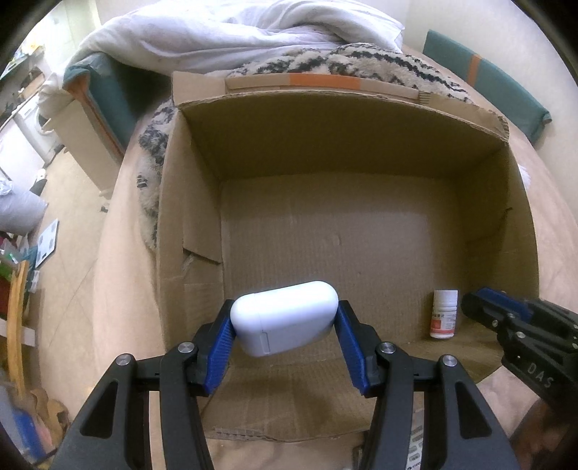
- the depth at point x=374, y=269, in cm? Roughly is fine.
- 19 centimetres
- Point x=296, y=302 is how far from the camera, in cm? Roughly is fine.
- 10 centimetres
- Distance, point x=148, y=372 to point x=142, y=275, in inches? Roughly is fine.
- 7 inches
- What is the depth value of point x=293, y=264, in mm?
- 193 millimetres
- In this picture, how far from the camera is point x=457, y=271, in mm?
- 195 millimetres
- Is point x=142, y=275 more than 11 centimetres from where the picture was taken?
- Yes
